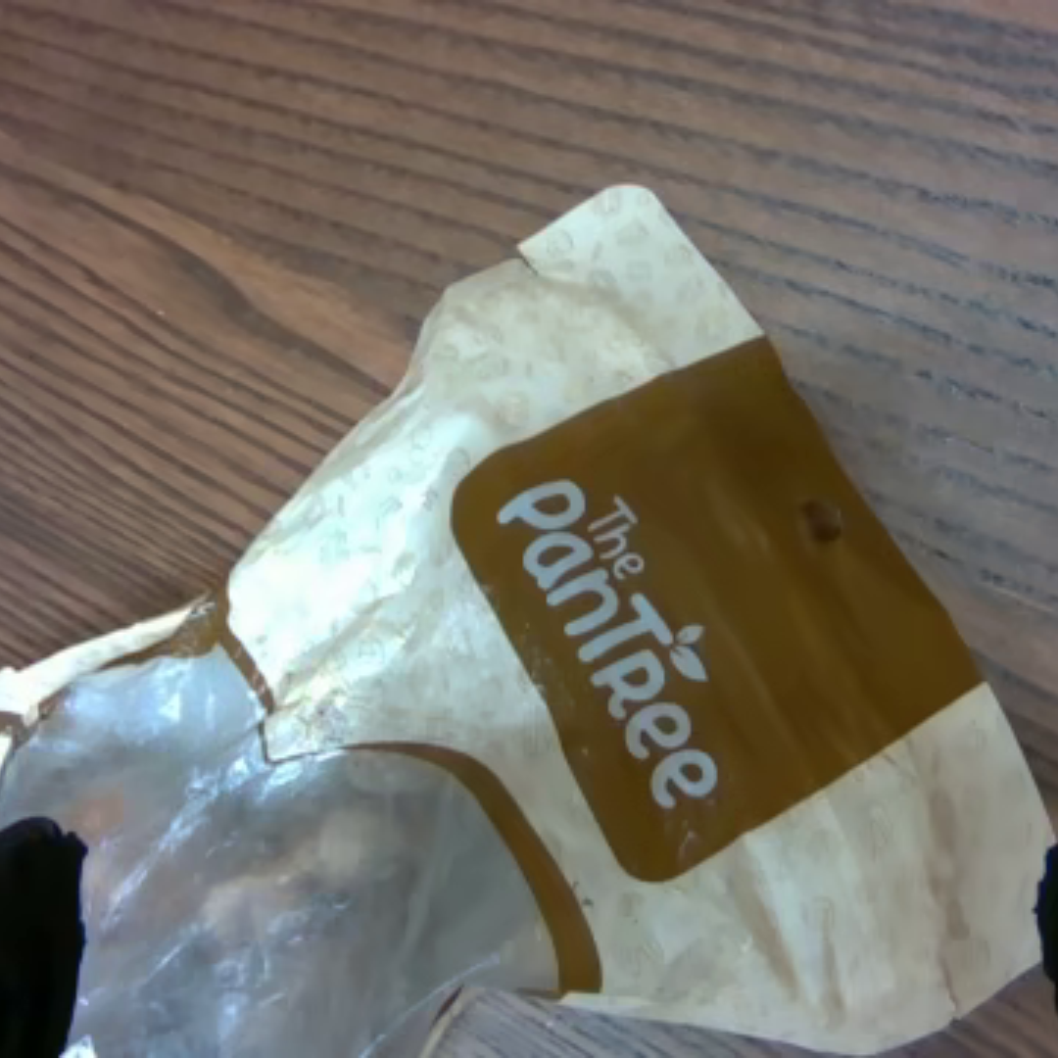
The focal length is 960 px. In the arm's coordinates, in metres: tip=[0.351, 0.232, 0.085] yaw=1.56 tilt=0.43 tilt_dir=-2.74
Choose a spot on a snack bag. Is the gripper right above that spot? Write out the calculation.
Snack bag: pixel (556, 739)
Going straight down, the gripper lands at: (636, 761)
Error right in the image ≈ -0.012 m
Error up in the image ≈ 0.002 m
Image right, in the arm's axes = (cos(yaw), sin(yaw)) = (cos(1.56), sin(1.56)) = (0.011, 1.000)
Image up, in the arm's axes = (-sin(yaw), cos(yaw)) = (-1.000, 0.011)
Move = error right × image right + error up × image up = -0.012 × (0.011, 1.000) + 0.002 × (-1.000, 0.011) = (-0.002, -0.012) m
Goal = tip + move = (0.351, 0.232) + (-0.002, -0.012) = (0.349, 0.220) m
Distance to move = √((-0.002)² + (-0.012)²) = 0.012 m
Lined up (within 0.02 m)? 0.012 < 0.02, so yes
